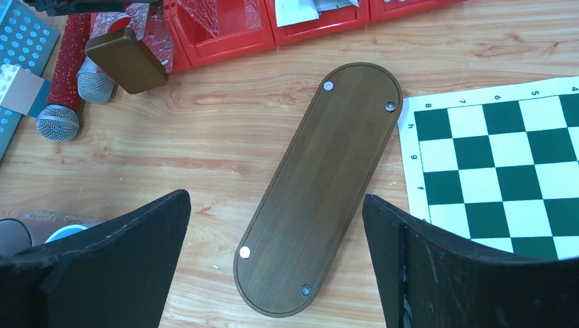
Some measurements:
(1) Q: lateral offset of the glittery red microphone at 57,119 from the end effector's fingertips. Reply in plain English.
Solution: In the left-right direction, the glittery red microphone at 57,119 is displaced from the claw by 0.324 m to the left.
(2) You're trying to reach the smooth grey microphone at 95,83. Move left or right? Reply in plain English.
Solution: Horizontally, the smooth grey microphone at 95,83 is offset from the gripper to the left.
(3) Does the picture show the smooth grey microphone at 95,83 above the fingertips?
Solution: Yes.
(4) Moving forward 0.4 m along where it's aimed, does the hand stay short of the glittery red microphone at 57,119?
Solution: No.
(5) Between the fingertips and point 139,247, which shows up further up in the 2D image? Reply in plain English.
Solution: In the 2D image, the fingertips appear further up.
